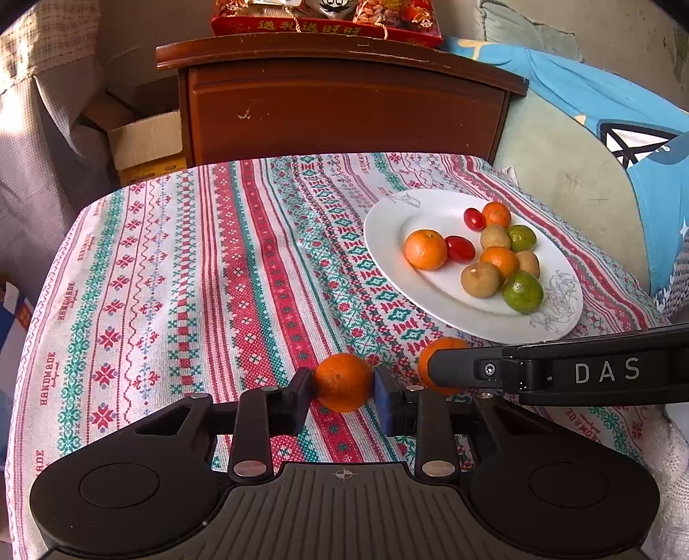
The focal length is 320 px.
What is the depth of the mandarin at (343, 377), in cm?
15.2
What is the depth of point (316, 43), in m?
0.258
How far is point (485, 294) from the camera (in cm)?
21.5
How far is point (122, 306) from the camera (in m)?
0.187
